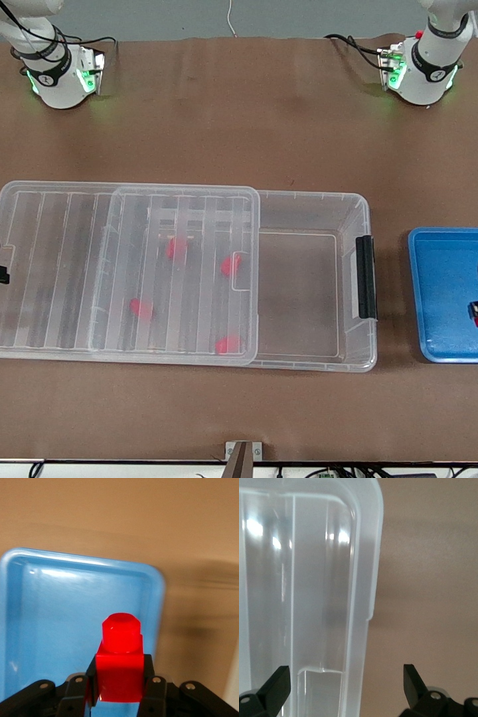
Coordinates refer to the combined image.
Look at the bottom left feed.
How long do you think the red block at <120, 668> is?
0.058 meters

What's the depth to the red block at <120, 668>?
0.120 meters

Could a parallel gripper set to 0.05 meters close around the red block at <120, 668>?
yes

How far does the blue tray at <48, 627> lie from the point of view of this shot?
0.342 meters

